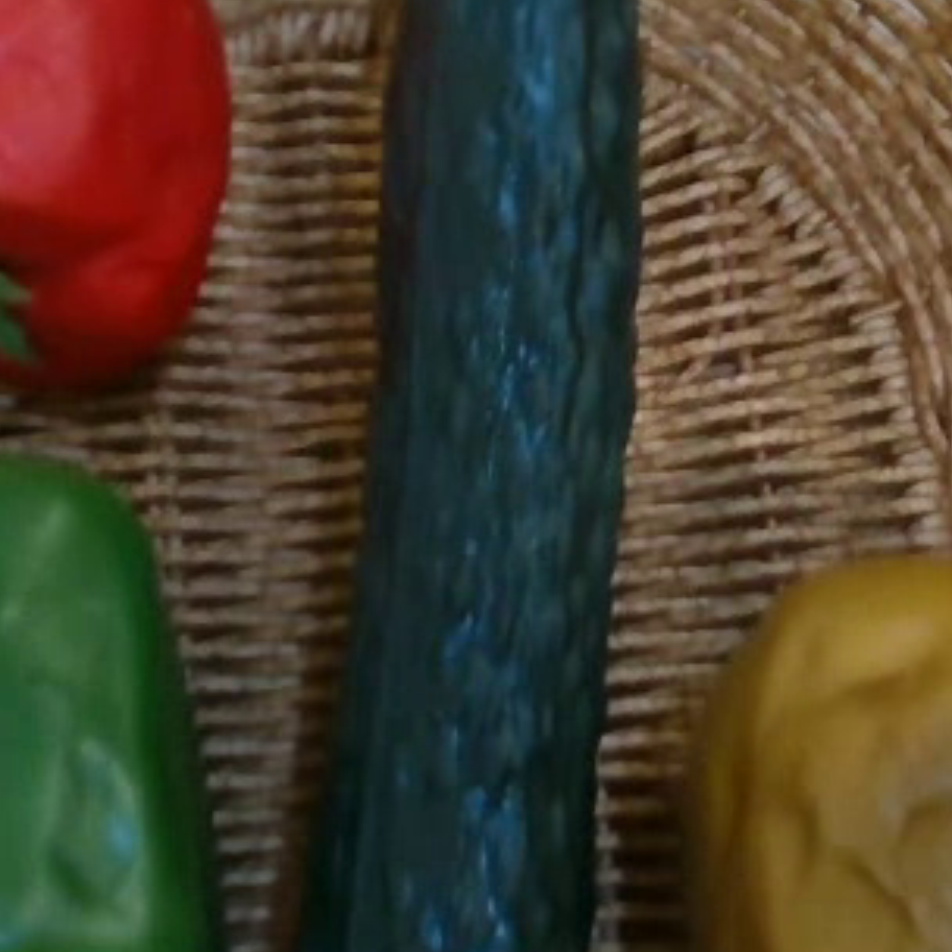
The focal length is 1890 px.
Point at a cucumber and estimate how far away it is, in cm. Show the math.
Position in the image: (449, 859)
Edge pixels: (357, 556), (610, 584)
Size in the image = sqrt((610 - 357)^2 + (584 - 556)^2) = 255 px
True size ≈ 3.3 cm
Distance from the camera = focal length * true size / size in the image = 1890 * 3.3 / 255 = 24.5 cm
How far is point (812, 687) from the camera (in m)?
0.227
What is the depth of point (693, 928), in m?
0.247
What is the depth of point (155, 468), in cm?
29.5
